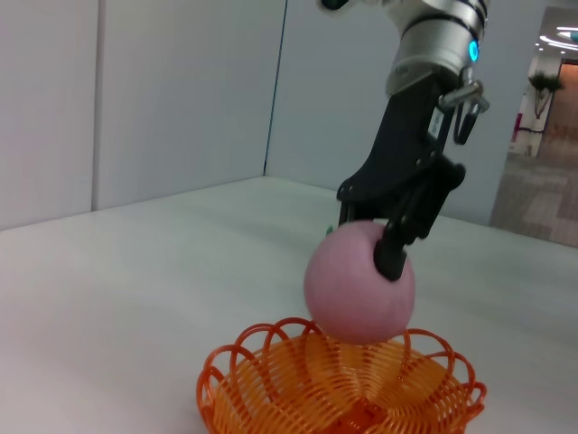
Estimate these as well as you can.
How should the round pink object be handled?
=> Hold it by its sides with a gentle, steady grip so that it doesn't slip or get squashed.
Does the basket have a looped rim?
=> Yes, it has loops around the edge.
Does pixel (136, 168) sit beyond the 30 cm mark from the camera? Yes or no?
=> yes
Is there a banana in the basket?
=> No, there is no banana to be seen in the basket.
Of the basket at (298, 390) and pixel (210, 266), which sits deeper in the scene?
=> pixel (210, 266)
